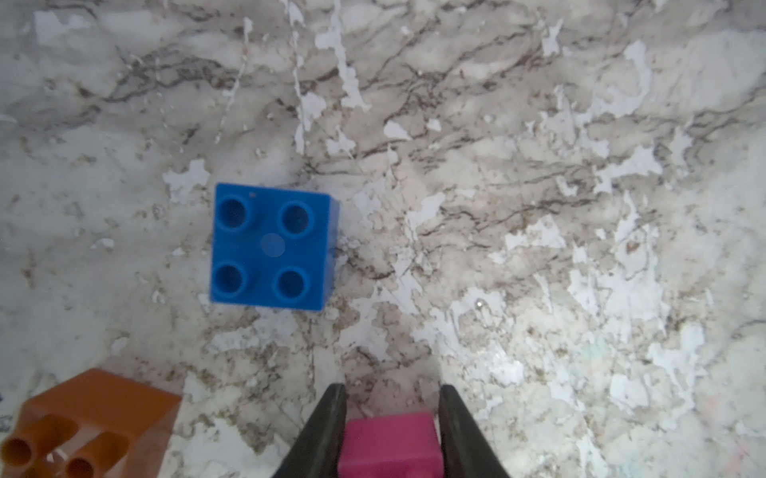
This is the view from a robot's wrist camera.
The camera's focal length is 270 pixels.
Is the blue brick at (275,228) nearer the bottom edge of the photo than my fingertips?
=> no
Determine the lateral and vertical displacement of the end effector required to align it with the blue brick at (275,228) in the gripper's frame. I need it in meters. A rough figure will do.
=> 0.03 meters left; 0.06 meters up
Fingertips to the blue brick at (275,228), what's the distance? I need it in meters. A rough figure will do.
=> about 0.07 meters
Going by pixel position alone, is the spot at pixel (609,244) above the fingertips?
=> yes
